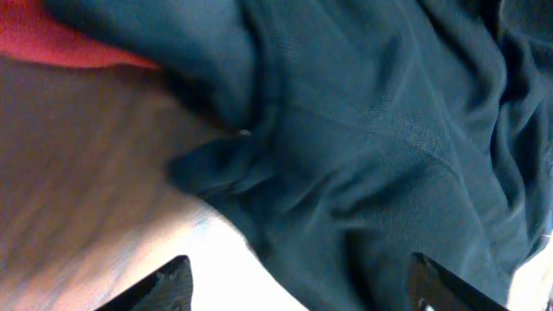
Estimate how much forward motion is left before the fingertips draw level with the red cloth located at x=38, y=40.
3.0 cm
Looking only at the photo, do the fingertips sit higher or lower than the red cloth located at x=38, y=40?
lower
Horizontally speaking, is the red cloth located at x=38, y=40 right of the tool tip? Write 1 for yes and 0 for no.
0
